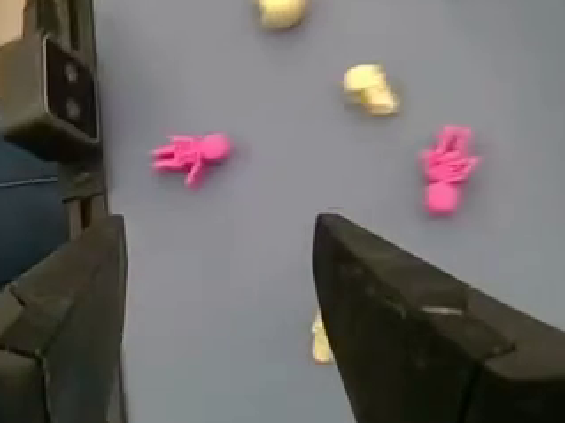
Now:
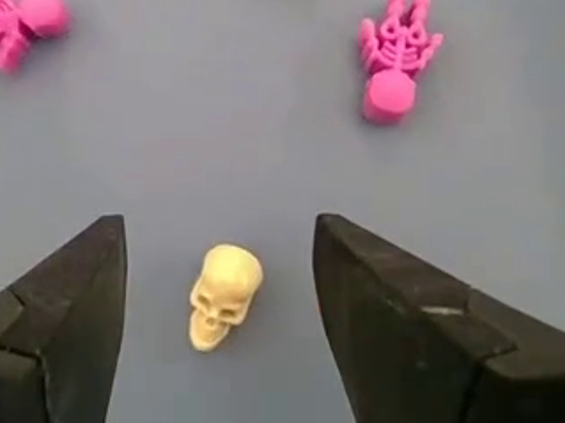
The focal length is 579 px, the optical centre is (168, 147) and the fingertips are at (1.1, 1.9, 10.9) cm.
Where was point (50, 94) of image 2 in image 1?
[220, 204]
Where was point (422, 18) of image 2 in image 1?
[462, 146]
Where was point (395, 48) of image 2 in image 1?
[442, 167]
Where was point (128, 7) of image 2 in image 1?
[268, 142]
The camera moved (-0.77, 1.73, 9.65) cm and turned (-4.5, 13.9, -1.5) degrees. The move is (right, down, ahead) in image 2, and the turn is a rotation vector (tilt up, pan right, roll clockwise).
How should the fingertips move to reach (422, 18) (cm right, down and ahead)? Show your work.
Match in image 1: (462, 146)
Lens distortion: small
Without the rotation = (462, 146) rotated by (4.5, -13.9, 1.5) degrees = (303, 108)
Shift in x = 303 - 422 = -119 px
Pixels from centre = 303 - 168 = 135 px
Depth = (focal length * move right - pixels from centre * move ahead) / shift = (579 * (-0.77) - 135 * 9.65) / (-119) = (-445.83 - 1302.75) / (-119) = -1748.58 / (-119) = 14.7 cm
Right of the camera = (x - centre x) * depth / focal length = (422 - 168) * 14.7 / 579 = 6.4 cm
Down from the camera = (y - centre y) * depth / focal length = (18 - 147) * 14.7 / 579 = -3.3 cm
Offset = (right, down, depth) - fingertips = (6.4, -3.3, 14.7) - (1.1, 1.9, 10.9) = (5.3, -5.2, 3.8) cm
Between the fingers? no
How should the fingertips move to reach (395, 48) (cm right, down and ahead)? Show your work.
Match in image 1: (442, 167)
Lens distortion: small
Without the rotation = (442, 167) rotated by (4.5, -13.9, 1.5) degrees = (285, 126)
Shift in x = 285 - 395 = -110 px
Pixels from centre = 285 - 168 = 117 px
Depth = (focal length * move right - pixels from centre * move ahead) / shift = (579 * (-0.77) - 117 * 9.65) / (-110) = (-445.83 - 1129.05) / (-110) = -1574.88 / (-110) = 14.3 cm
Right of the camera = (x - centre x) * depth / focal length = (395 - 168) * 14.3 / 579 = 5.6 cm
Down from the camera = (y - centre y) * depth / focal length = (48 - 147) * 14.3 / 579 = -2.4 cm
Offset = (right, down, depth) - fingertips = (5.6, -2.4, 14.3) - (1.1, 1.9, 10.9) = (4.5, -4.3, 3.4) cm
Between the fingers? no
